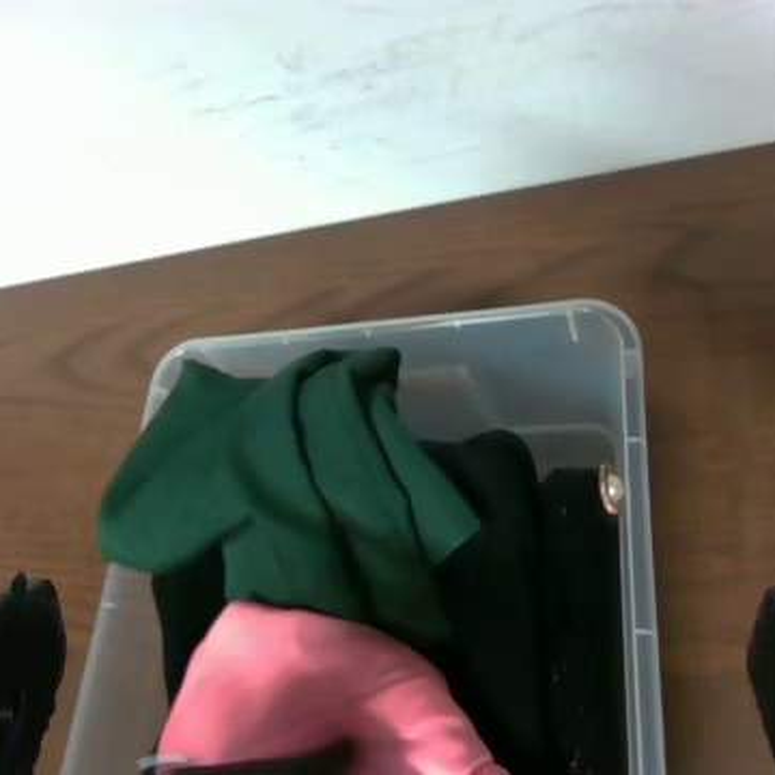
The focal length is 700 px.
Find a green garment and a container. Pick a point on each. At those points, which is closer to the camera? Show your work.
Green garment: pixel (278, 470), depth ≈ 32.2 cm
Container: pixel (528, 369), depth ≈ 40.6 cm
Depths: 32.2 < 40.6
Closer: green garment
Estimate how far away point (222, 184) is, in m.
0.558
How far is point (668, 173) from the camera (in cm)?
50.8
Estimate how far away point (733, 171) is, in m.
0.491
